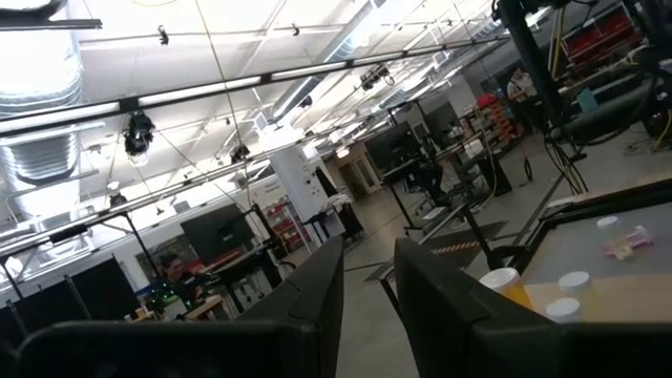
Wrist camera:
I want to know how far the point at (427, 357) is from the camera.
The camera is 78 millimetres from the point at (427, 357).

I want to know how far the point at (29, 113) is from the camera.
The camera is 1918 millimetres from the point at (29, 113).

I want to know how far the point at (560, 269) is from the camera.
The camera is 584 millimetres from the point at (560, 269).

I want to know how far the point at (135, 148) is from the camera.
The camera is 3269 millimetres from the point at (135, 148).

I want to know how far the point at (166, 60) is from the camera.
The camera is 2775 millimetres from the point at (166, 60).

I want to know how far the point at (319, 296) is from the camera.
The camera is 68 millimetres from the point at (319, 296).

